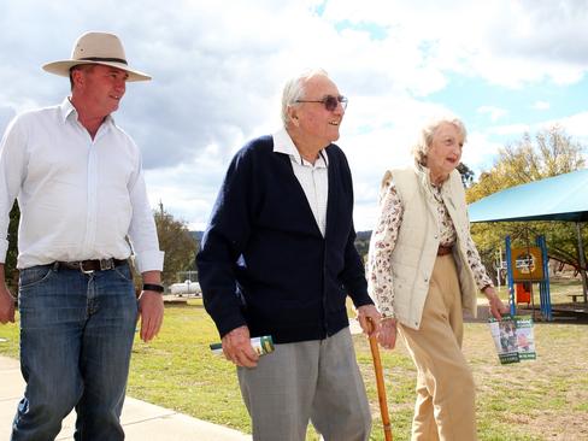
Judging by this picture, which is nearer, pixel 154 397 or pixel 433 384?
pixel 433 384

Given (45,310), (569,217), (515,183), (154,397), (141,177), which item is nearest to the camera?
(45,310)

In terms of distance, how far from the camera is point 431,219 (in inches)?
144

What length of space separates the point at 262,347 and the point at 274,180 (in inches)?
26.6

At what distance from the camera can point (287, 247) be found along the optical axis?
257cm

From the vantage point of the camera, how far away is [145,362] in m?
8.76

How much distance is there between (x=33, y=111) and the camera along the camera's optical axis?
9.66 feet

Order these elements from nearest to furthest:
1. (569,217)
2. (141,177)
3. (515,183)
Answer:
(141,177)
(569,217)
(515,183)

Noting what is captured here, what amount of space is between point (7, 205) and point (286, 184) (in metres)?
1.23

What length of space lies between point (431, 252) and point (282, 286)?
137 cm

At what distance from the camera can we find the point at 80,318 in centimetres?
279

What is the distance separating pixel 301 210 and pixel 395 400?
11.9 ft

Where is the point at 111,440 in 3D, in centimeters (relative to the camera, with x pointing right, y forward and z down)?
(-83, 293, 100)

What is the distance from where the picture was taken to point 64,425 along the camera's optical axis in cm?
473

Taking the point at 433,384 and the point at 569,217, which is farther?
the point at 569,217

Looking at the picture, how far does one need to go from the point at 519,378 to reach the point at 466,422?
4.01m

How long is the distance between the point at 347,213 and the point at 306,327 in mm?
605

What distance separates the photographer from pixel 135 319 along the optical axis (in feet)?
9.82

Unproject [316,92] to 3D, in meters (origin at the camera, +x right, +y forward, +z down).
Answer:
(0.09, 2.66, -0.54)

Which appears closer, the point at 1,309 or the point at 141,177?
the point at 1,309

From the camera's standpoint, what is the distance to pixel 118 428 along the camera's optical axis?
296 cm

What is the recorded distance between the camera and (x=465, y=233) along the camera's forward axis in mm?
3817

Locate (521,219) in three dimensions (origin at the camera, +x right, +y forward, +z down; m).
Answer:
(5.49, 15.02, -0.01)
